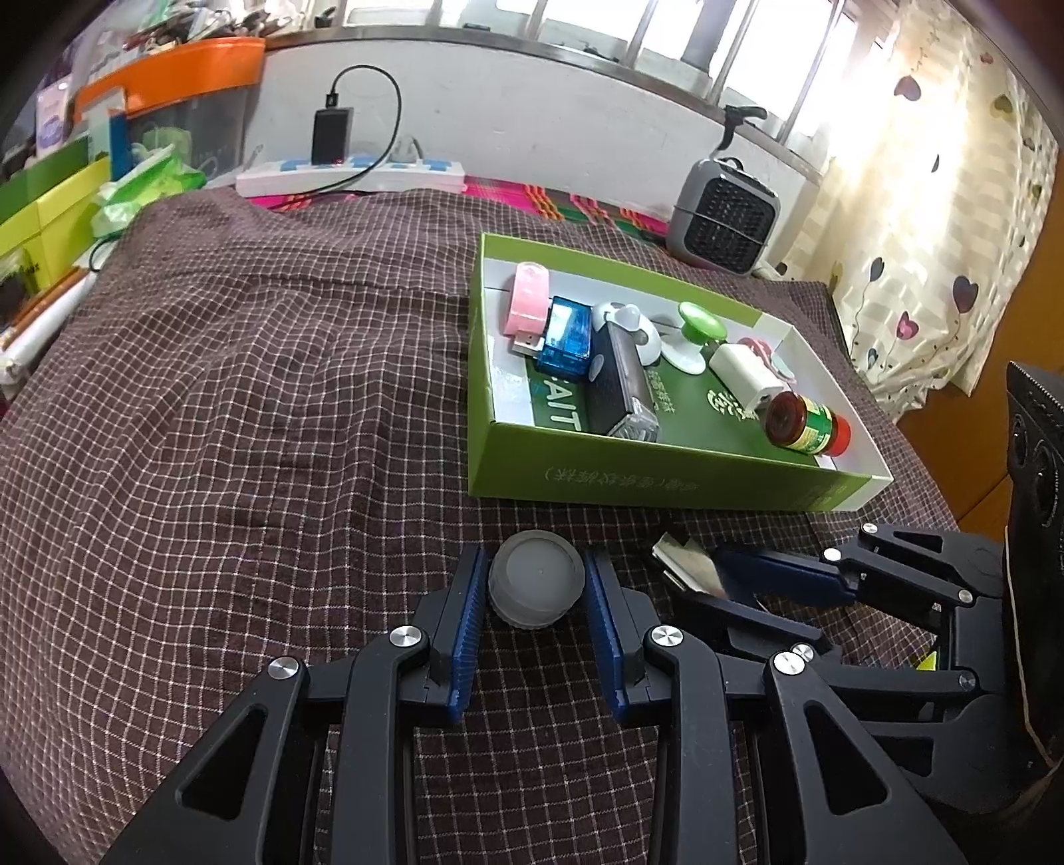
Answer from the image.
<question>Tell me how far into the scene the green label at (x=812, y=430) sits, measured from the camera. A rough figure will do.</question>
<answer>It's 19 cm away.</answer>
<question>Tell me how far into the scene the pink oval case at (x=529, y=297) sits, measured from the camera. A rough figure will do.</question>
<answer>It's 18 cm away.</answer>
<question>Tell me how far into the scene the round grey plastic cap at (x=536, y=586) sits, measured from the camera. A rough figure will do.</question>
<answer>It's 11 cm away.</answer>
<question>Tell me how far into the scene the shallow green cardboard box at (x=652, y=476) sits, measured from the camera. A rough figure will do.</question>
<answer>It's 13 cm away.</answer>
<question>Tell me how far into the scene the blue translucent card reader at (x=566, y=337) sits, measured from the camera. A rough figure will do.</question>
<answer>It's 18 cm away.</answer>
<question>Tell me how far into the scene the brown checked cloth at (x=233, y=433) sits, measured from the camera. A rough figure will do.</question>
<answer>It's 12 cm away.</answer>
